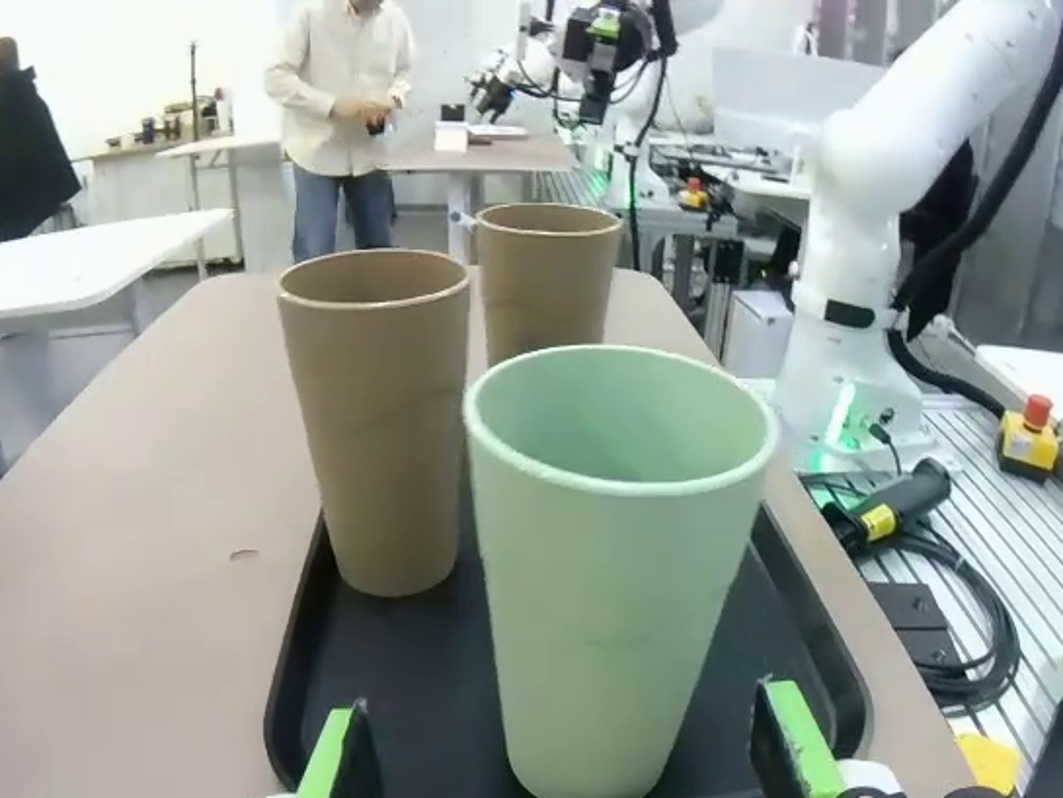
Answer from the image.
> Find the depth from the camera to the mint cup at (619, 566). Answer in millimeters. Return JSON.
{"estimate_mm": 172}
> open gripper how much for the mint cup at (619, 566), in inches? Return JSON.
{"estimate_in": 2.9}
